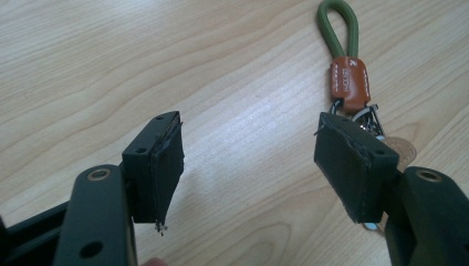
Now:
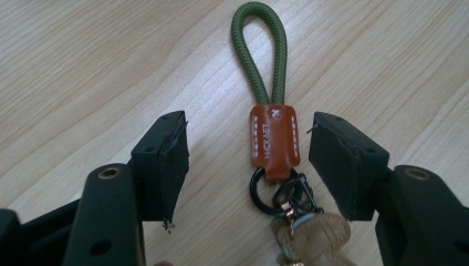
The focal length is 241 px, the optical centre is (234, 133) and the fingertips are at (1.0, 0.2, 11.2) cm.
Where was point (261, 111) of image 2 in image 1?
[341, 60]
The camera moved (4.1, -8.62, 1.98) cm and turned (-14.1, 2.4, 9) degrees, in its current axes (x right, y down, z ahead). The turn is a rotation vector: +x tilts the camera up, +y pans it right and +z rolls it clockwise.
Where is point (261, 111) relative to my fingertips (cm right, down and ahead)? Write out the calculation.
In image 1: (341, 60)
Lens distortion: small
With the camera's turn undone = (341, 60) rotated by (14.1, -2.4, -9) degrees = (323, -27)
Shift in y = -27 − 111 = -138 px
Pixels from centre = -27 − 133 = -160 px
Depth = (focal length × move down − pixels from centre × move ahead) ÷ shift = (241 × (-8.62) − (-160) × 1.98) ÷ (-138) = (-2077.42 − (-316.8)) ÷ (-138) = -1760.62 ÷ (-138) = 12.8 cm
Right of the camera = (x − centre x) × depth ÷ focal length = (261 − 234) × 12.8 ÷ 241 = 1.4 cm
Down from the camera = (y − centre y) × depth ÷ focal length = (111 − 133) × 12.8 ÷ 241 = -1.2 cm
Offset = (right, down, depth) − fingertips = (1.4, -1.2, 12.8) − (1.0, 0.2, 11.2) = (0.4, -1.4, 1.6) cm
If I closed now, would that point be between the fingertips? no
